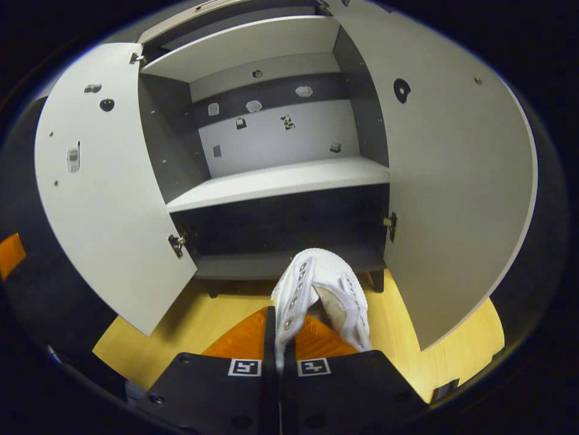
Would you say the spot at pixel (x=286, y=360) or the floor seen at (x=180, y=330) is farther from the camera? The floor seen at (x=180, y=330).
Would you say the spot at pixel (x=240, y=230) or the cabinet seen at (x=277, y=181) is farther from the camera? The spot at pixel (x=240, y=230).
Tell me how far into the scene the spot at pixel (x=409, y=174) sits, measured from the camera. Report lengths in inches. 9.2 inches.
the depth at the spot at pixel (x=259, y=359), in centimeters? 6.2 centimeters.
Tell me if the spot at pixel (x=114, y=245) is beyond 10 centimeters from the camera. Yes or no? Yes.
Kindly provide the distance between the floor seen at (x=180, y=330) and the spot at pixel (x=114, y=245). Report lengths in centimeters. 35.2 centimeters.
